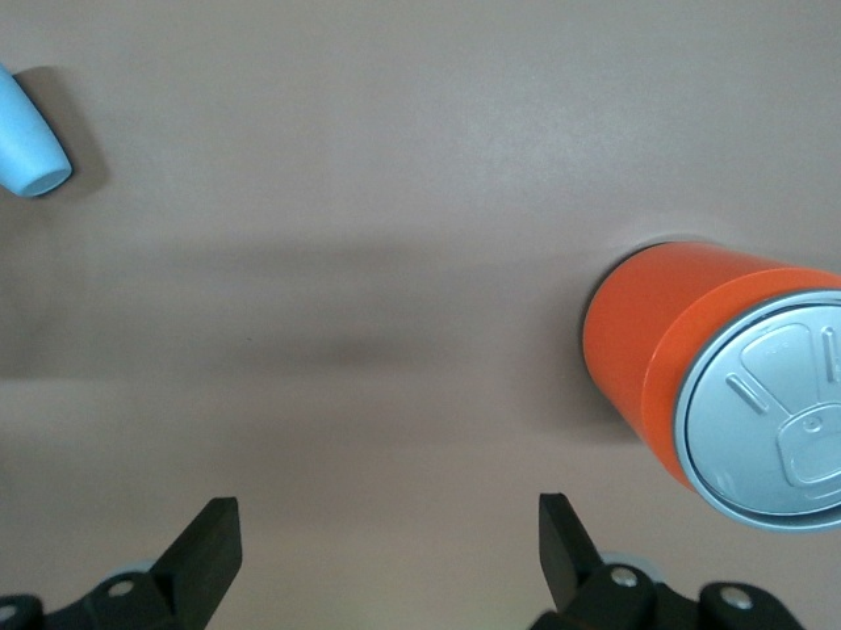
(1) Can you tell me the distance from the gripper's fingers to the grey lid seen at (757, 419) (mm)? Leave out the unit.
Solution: 272
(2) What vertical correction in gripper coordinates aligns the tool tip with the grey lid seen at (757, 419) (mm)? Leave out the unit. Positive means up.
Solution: -23
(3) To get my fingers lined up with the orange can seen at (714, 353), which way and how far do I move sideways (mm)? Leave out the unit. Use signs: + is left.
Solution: -193
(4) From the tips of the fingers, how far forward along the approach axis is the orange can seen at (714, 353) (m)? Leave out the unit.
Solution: 0.151
